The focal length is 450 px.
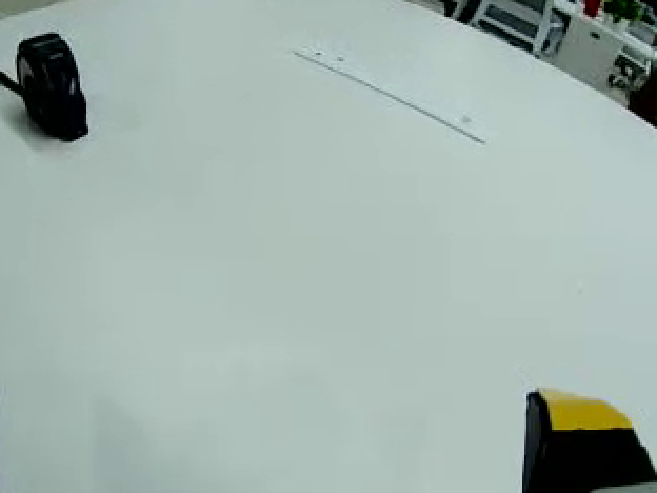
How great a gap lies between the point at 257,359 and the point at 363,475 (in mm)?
95

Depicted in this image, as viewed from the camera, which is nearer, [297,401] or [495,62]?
[297,401]

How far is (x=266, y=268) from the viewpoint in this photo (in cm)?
31.7

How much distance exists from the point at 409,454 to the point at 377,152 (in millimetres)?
311

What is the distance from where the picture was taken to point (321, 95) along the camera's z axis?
529 mm

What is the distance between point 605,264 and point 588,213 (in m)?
0.089

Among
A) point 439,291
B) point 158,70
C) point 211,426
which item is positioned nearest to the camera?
point 211,426

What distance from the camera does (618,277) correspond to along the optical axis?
0.415 meters

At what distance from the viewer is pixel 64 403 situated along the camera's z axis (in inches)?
8.14

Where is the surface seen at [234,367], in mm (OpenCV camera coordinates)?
(-53, 73, 256)

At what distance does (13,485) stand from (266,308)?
192 millimetres

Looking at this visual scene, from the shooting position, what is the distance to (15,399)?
197 mm

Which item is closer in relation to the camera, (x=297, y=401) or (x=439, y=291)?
(x=297, y=401)

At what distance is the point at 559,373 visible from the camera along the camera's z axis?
30.9 centimetres

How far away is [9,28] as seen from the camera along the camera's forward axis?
519 mm

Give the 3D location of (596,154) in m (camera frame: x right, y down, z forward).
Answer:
(0.450, -0.130, 0.632)

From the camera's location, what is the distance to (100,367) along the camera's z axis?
0.229 metres

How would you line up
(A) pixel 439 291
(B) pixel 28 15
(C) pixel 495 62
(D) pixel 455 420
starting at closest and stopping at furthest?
(D) pixel 455 420 → (A) pixel 439 291 → (B) pixel 28 15 → (C) pixel 495 62

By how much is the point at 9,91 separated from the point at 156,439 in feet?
1.428

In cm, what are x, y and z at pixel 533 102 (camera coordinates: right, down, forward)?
(38.2, -24.3, 72.2)

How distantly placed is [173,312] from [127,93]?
0.299m

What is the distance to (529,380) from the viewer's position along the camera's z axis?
300 mm

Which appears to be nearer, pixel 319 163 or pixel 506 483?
pixel 506 483
